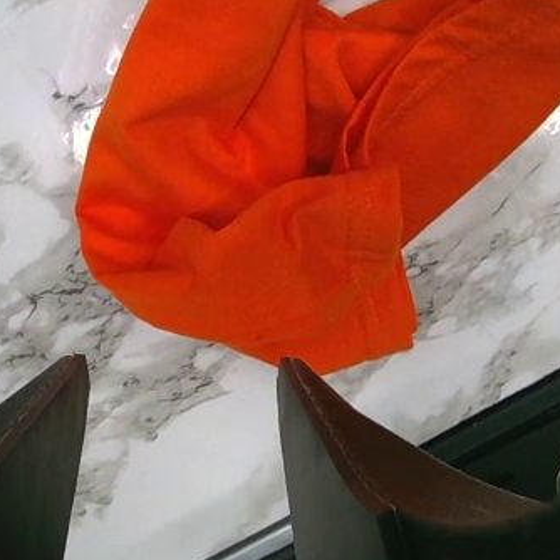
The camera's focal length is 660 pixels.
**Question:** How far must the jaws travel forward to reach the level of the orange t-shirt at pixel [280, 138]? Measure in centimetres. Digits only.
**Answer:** 11.4

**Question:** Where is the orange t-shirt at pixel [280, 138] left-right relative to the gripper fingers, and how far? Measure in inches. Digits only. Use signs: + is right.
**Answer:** 1.3

